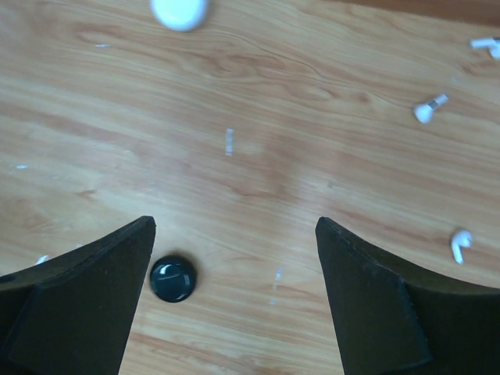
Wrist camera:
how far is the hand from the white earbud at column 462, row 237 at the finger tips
roughly 26.3 cm
